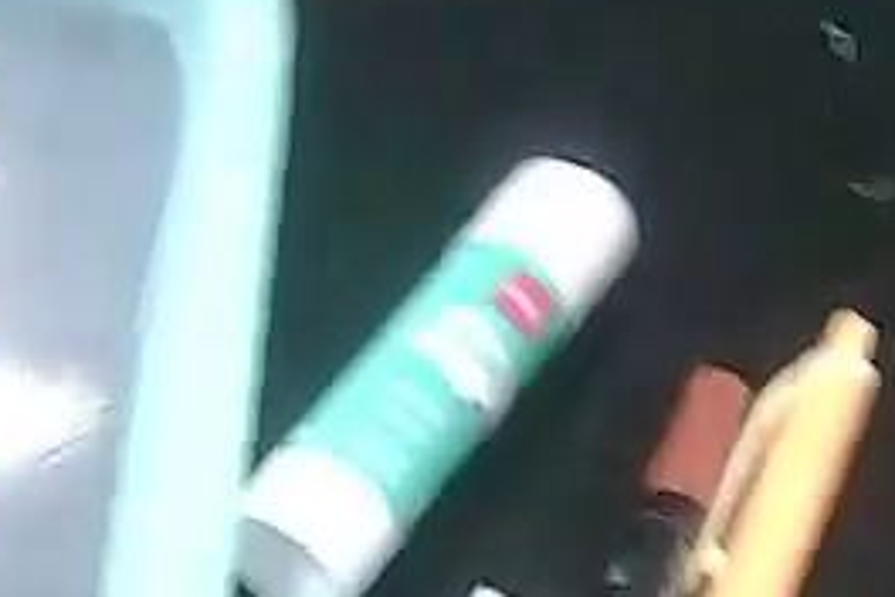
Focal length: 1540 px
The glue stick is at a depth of 8 in.
